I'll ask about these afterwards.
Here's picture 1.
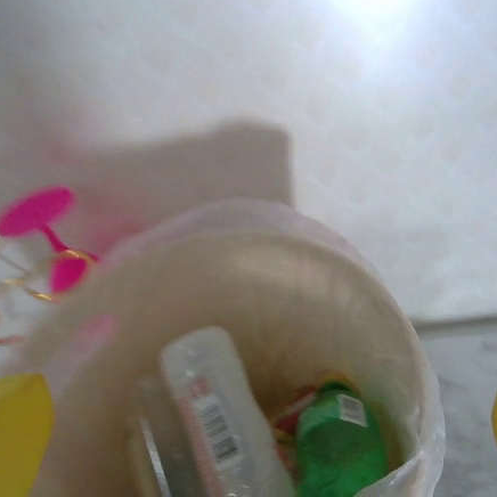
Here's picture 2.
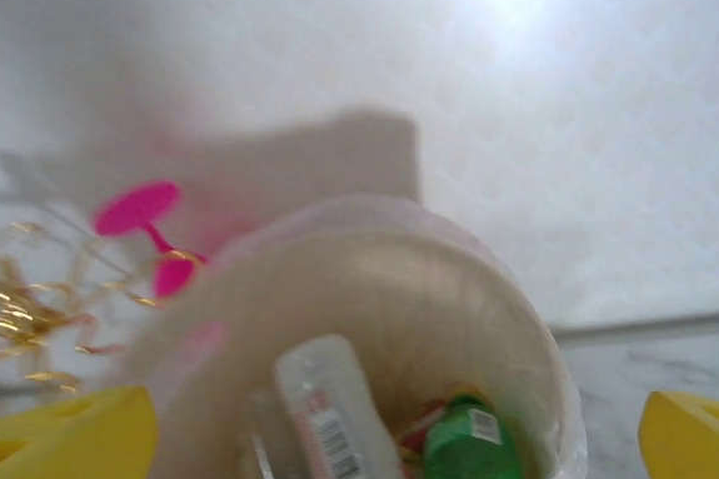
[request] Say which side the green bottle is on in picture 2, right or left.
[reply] right
